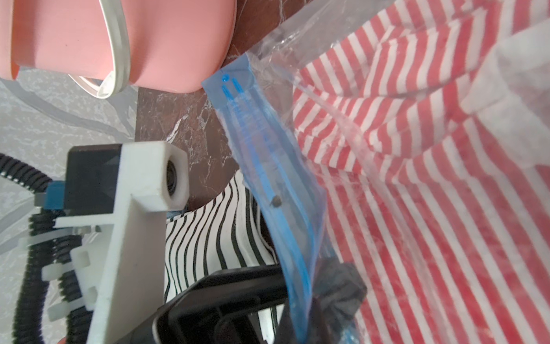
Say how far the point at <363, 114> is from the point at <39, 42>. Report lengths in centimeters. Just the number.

26.1

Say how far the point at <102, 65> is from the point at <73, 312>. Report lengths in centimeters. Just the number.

22.1

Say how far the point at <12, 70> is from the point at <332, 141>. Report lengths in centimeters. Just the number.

27.4

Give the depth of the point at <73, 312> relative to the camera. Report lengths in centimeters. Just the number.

13.4

